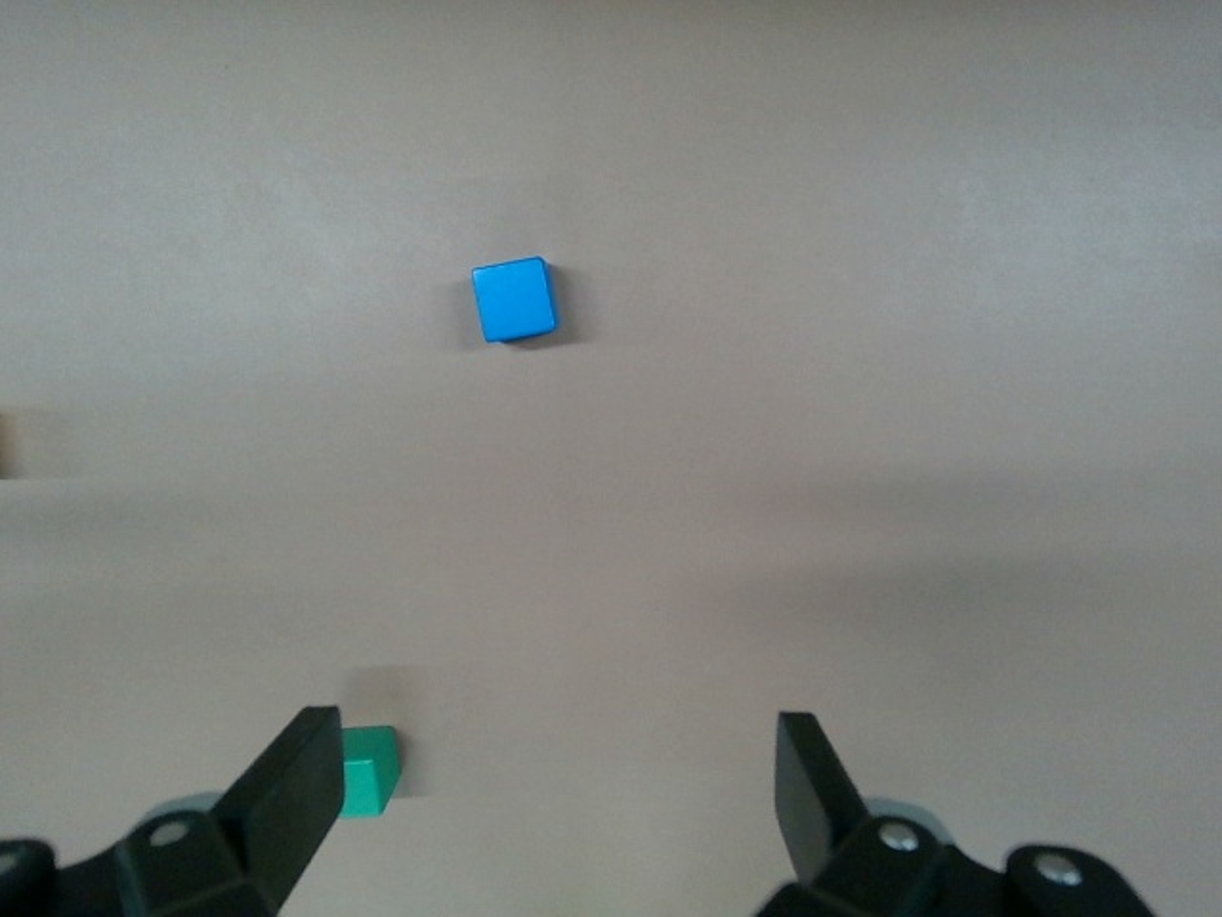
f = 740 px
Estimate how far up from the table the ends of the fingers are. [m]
0.403 meters.
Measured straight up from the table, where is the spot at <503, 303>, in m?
0.047 meters.
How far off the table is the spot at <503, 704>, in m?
0.000 meters.
